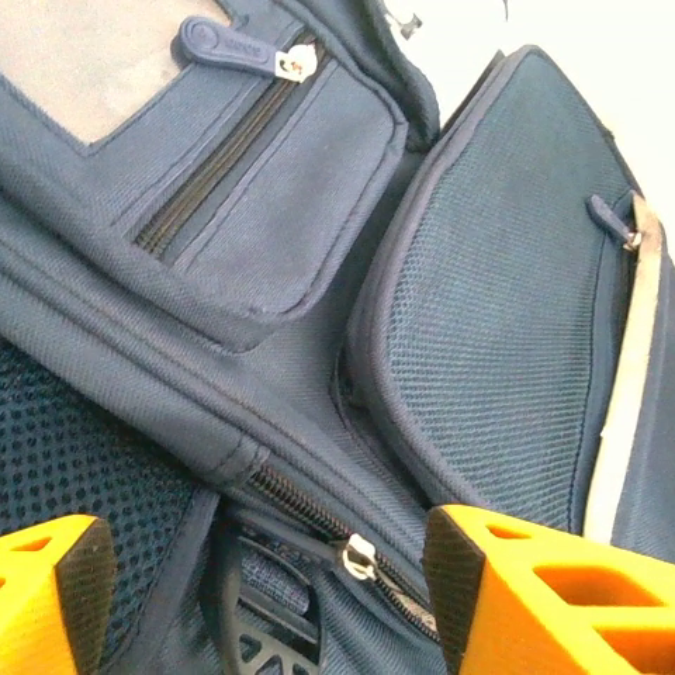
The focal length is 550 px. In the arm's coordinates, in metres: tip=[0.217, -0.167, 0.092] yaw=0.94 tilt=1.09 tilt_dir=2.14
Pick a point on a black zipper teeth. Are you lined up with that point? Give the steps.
Black zipper teeth: at (166, 224)
Going straight down, the gripper lands at: (171, 555)
Offset right in the image ≈ -0.019 m
Offset up in the image ≈ 0.069 m
Image right, in the arm's axes = (cos(yaw), sin(yaw)) = (cos(0.94), sin(0.94)) = (0.590, 0.808)
Image up, in the arm's axes = (-sin(yaw), cos(yaw)) = (-0.808, 0.590)
Move = offset right * image right + offset up * image up = -0.019 * (0.590, 0.808) + 0.069 * (-0.808, 0.590) = (-0.067, 0.025) m
Target = tip + move = (0.217, -0.167) + (-0.067, 0.025) = (0.150, -0.142) m
Length of the move = sqrt((-0.067)^2 + 0.025^2) = 0.072 m
Lined up (within 0.02 m)? 0.072 >= 0.02, so no
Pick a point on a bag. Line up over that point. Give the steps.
Bag: at (182, 263)
Going straight down, the gripper lands at: (171, 555)
Offset right in the image ≈ -0.014 m
Offset up in the image ≈ 0.059 m
Image right, in the arm's axes = (cos(yaw), sin(yaw)) = (cos(0.94), sin(0.94)) = (0.590, 0.808)
Image up, in the arm's axes = (-sin(yaw), cos(yaw)) = (-0.808, 0.590)
Move = offset right * image right + offset up * image up = -0.014 * (0.590, 0.808) + 0.059 * (-0.808, 0.590) = (-0.056, 0.023) m
Target = tip + move = (0.217, -0.167) + (-0.056, 0.023) = (0.161, -0.144) m
Length of the move = sqrt((-0.056)^2 + 0.023^2) = 0.061 m
Lined up to begin with (within 0.02 m)? 0.061 >= 0.02, so no
